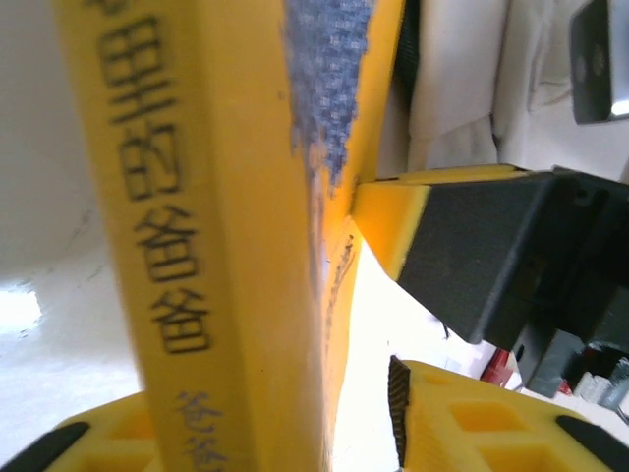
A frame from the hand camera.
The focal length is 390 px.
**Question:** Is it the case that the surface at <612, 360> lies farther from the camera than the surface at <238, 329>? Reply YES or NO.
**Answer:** YES

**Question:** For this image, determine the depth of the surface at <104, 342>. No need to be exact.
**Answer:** The surface at <104, 342> sits about 5 inches away.

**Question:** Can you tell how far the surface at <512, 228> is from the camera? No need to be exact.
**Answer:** It's about 4 inches away.

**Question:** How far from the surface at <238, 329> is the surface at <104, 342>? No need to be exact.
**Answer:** Straight line: 4 inches.

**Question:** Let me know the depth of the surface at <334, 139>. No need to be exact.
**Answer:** 4 inches or so.

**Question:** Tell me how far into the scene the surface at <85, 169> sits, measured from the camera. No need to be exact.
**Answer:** Approximately 4 inches.

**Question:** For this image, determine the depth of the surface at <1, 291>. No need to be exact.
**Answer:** It's roughly 4 inches from the lens.

